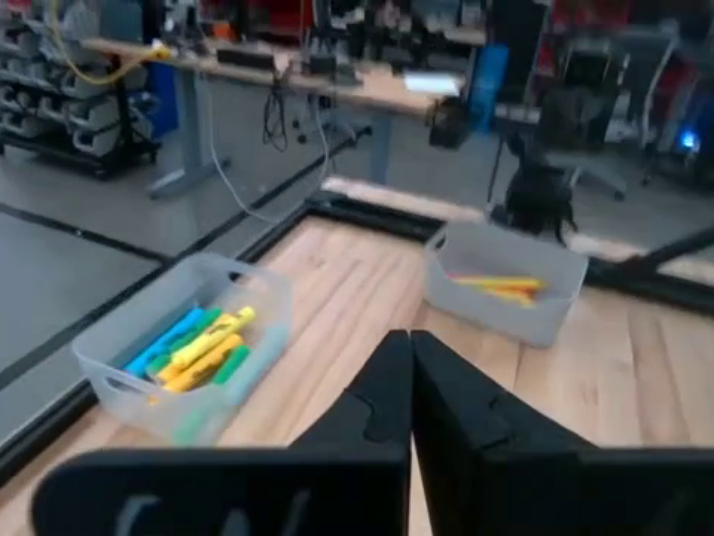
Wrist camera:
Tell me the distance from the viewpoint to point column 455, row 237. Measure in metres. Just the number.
0.70
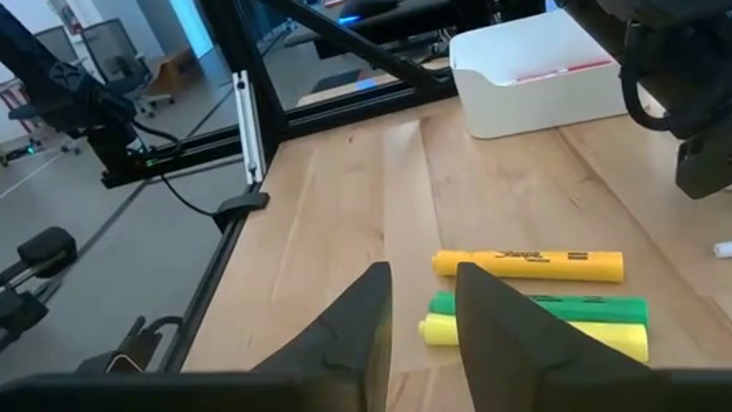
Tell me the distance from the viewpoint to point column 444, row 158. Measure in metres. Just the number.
0.45
